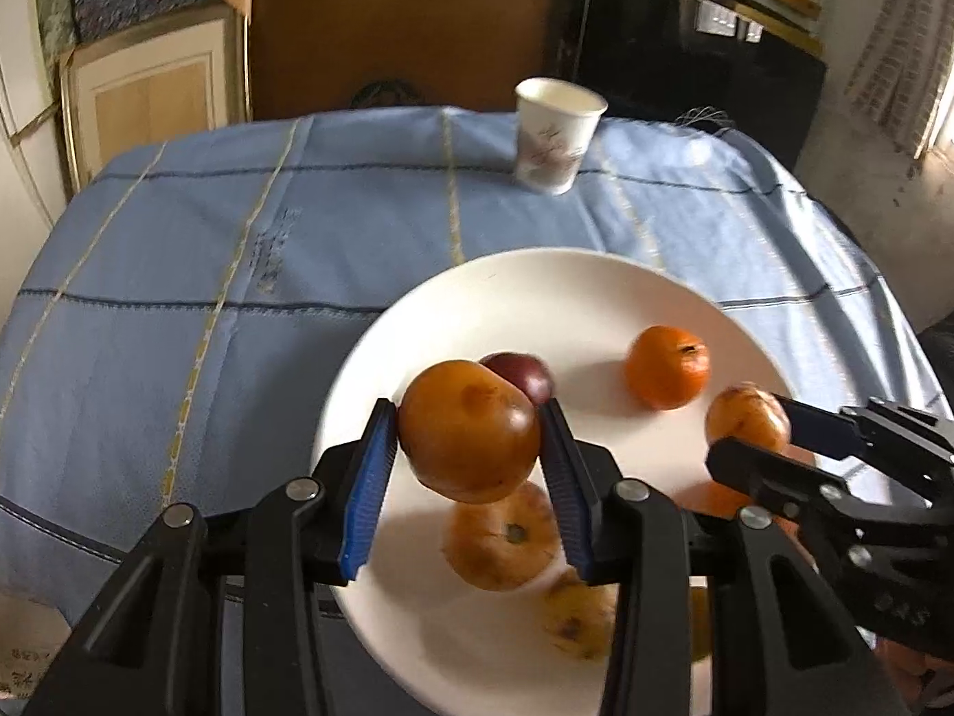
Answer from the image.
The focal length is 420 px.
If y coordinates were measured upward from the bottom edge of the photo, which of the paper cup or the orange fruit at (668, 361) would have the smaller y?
The orange fruit
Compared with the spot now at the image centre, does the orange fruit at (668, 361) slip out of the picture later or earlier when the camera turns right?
Later
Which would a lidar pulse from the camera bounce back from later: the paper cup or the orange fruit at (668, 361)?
The paper cup
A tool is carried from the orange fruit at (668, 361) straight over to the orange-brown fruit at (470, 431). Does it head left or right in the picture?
Left
